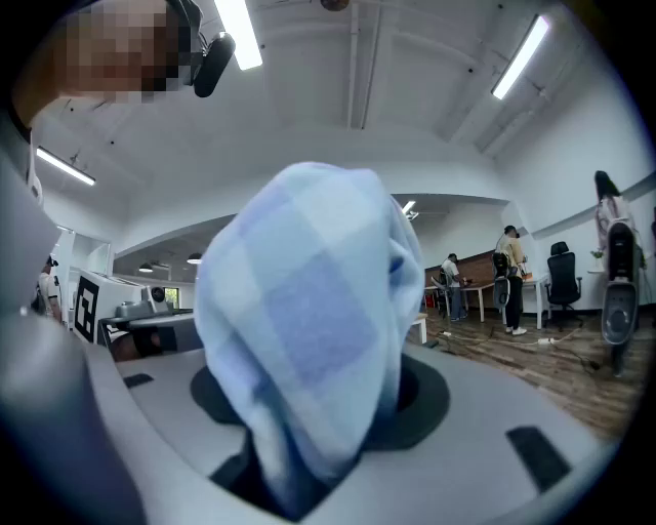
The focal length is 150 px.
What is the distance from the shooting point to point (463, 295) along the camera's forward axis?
2.730 metres

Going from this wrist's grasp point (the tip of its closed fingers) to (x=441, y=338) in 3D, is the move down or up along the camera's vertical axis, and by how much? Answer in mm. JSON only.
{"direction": "down", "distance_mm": 1224}

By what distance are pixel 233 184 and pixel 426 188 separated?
243.9 centimetres

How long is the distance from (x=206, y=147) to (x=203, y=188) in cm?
84.2

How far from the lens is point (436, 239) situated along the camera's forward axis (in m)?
3.847

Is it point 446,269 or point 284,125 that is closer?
point 284,125

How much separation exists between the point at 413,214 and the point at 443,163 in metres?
1.920

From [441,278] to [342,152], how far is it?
3.232m

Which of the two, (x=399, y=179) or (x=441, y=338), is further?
(x=441, y=338)

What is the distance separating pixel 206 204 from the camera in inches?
66.52

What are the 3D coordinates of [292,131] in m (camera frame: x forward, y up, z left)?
(1.791, 1.838, 0.400)

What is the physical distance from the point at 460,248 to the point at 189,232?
5469mm

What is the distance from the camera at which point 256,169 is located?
1.728 metres

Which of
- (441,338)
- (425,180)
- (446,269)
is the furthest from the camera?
(446,269)

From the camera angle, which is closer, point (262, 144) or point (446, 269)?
point (262, 144)

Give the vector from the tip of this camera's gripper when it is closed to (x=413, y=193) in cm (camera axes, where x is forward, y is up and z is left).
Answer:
(147.6, 86.2, -110.1)

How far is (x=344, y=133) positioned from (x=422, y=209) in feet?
9.602

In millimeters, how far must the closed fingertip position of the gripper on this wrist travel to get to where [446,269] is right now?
3718

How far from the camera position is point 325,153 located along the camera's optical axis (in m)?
1.738

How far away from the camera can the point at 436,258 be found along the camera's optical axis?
3974 mm

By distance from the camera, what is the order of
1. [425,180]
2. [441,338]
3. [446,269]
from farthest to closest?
1. [446,269]
2. [441,338]
3. [425,180]

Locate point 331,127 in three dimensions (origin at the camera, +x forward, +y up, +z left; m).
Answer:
(1.792, 1.907, -0.151)

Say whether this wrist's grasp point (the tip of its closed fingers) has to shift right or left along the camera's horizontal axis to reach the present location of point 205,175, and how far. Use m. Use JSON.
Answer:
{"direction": "left", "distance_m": 1.647}

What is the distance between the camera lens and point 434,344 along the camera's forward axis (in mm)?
836

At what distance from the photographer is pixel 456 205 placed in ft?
9.577

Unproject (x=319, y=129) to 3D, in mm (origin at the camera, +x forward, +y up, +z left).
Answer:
(1791, 1860, 24)

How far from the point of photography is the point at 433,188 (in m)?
1.584
